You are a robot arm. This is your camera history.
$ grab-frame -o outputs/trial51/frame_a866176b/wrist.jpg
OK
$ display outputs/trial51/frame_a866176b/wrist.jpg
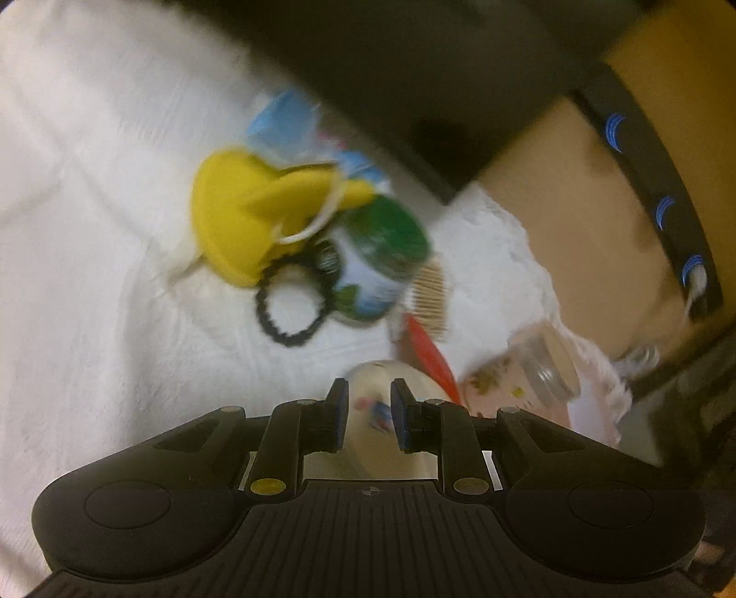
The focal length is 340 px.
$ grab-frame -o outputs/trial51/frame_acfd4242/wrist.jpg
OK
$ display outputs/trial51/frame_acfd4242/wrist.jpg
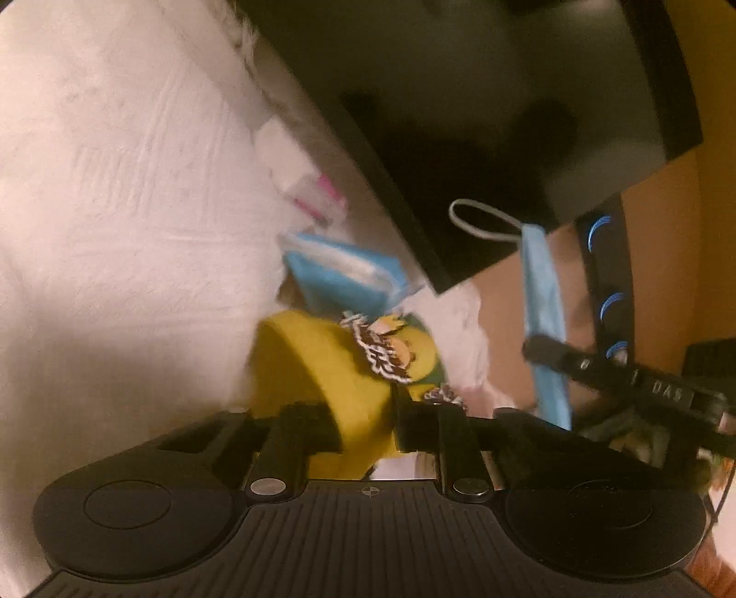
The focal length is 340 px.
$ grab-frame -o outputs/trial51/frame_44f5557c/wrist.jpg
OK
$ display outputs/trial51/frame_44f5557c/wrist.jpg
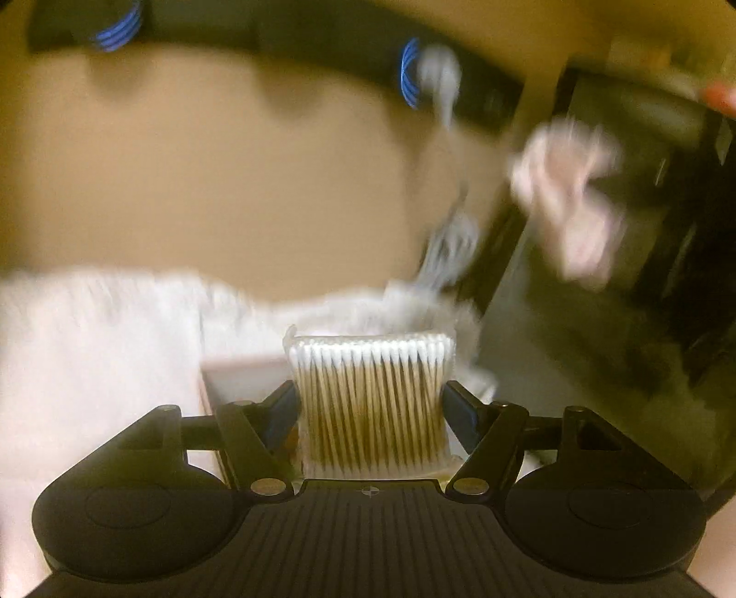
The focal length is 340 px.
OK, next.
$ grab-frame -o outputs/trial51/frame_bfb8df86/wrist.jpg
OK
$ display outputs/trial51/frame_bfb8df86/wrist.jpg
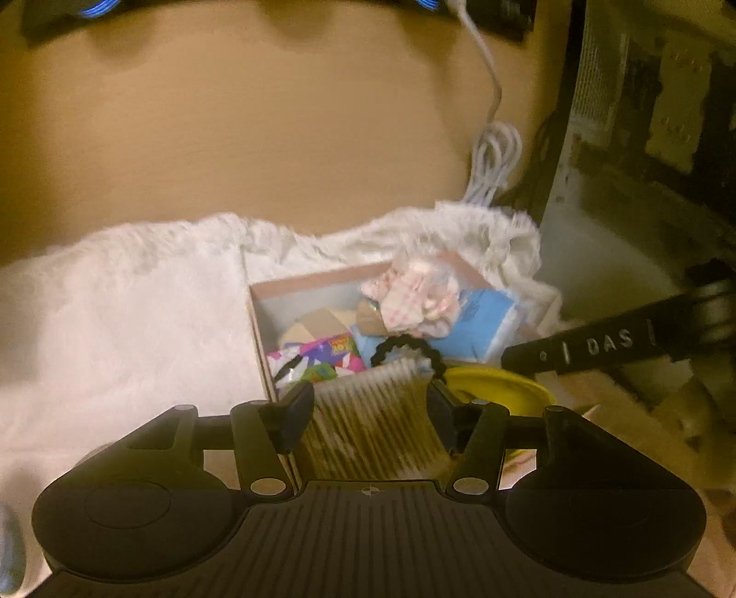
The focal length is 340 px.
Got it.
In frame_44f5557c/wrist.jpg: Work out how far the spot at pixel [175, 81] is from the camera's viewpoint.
approx. 0.186 m
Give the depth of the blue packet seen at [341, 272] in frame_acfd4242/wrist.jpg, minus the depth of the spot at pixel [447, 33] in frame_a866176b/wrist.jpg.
-0.085 m
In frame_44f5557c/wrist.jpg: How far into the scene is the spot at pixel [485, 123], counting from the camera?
approx. 0.295 m
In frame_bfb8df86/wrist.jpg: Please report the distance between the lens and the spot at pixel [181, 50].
approx. 0.176 m
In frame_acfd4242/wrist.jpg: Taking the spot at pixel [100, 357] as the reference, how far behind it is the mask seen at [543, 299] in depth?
approx. 0.150 m
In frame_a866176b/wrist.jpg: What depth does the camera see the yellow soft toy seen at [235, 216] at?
approx. 0.184 m
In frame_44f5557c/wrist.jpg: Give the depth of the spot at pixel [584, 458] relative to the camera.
approx. 0.064 m
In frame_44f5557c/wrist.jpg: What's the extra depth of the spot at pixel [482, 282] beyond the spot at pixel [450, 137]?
approx. 0.100 m
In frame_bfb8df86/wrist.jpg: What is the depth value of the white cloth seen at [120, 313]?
approx. 0.225 m
